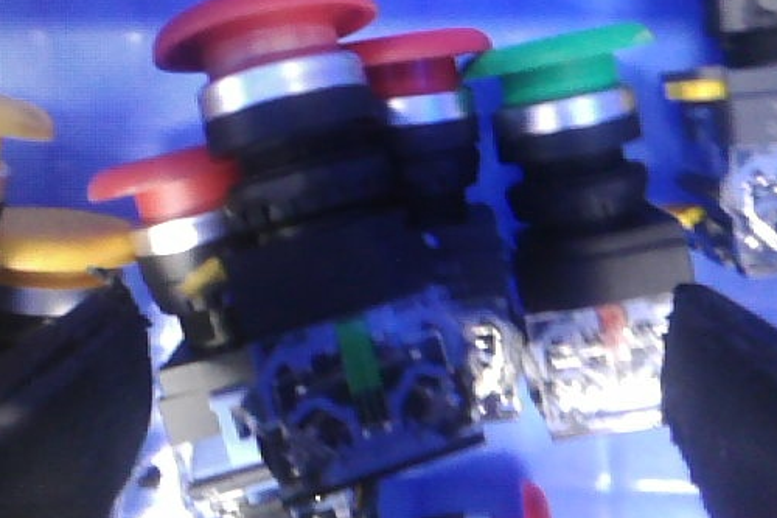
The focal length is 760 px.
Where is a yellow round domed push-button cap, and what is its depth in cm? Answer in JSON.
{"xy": [42, 246], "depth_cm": 14.4}
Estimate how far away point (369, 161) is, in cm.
12.6
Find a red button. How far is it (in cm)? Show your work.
Location: (184, 182)
Edges: (156, 156), (171, 218)
Size in the image = sqrt((171 - 156)^2 + (218 - 156)^2) = 64 px
True size: about 1.2 cm
Depth = focal length * true size / size in the image = 760 * 1.2 / 64 = 14.2 cm
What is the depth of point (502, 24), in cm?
17.3
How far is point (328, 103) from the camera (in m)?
0.122
